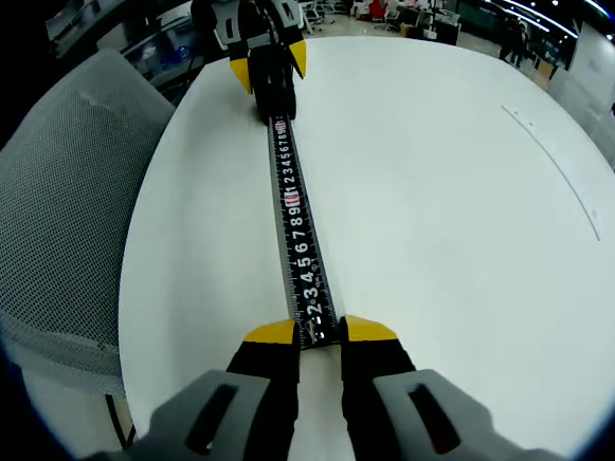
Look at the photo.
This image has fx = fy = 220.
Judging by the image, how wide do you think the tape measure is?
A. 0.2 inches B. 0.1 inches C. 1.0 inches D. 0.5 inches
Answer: C
